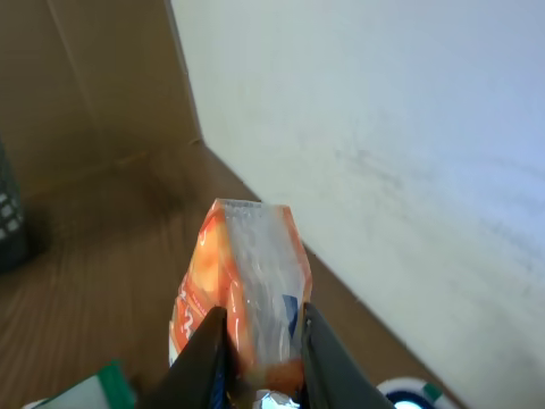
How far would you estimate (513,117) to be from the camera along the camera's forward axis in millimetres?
169

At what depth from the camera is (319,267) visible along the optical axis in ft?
1.385

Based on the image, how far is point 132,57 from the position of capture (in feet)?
2.499

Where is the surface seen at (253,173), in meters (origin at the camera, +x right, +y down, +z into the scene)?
(-0.030, -0.049, 0.581)

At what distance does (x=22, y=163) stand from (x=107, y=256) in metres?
0.410

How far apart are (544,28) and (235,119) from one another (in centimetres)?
46.7

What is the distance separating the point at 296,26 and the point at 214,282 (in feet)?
0.938

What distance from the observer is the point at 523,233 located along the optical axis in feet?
0.603

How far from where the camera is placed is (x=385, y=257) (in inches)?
11.97

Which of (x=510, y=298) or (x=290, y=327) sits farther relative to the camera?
(x=510, y=298)

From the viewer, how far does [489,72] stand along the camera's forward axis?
173mm

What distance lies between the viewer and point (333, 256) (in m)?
0.398

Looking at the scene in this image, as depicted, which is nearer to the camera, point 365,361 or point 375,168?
point 375,168

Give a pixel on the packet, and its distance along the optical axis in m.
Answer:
[246, 267], 0.090 m

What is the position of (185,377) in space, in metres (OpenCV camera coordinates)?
(-0.014, 0.028, 0.060)

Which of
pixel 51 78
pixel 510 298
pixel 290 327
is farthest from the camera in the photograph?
pixel 51 78

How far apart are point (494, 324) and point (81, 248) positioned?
20.25 inches

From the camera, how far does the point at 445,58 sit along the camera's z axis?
0.192 m
